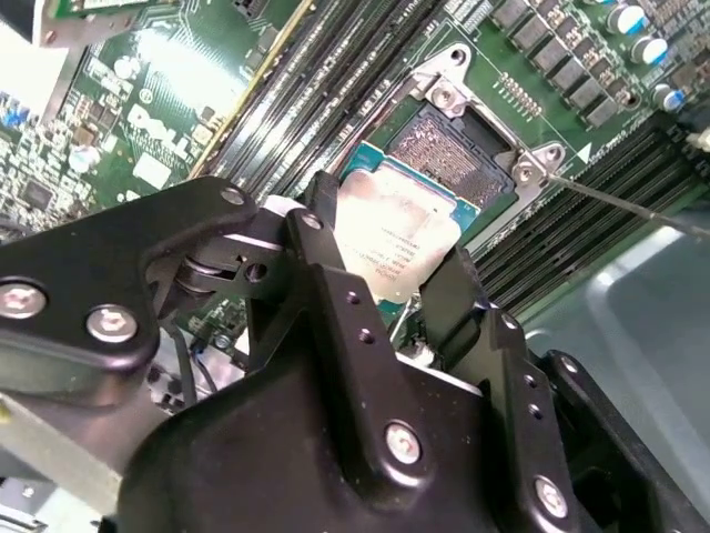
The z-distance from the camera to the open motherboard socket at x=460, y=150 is 176 mm.
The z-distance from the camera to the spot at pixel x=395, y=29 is 155 mm.
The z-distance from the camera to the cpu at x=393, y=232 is 148 mm.
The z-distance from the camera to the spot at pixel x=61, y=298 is 63 mm.
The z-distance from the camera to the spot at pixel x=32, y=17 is 96 mm.
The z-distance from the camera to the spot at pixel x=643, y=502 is 84 mm.
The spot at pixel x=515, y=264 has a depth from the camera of 206 mm.
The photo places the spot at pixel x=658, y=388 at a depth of 159 mm.
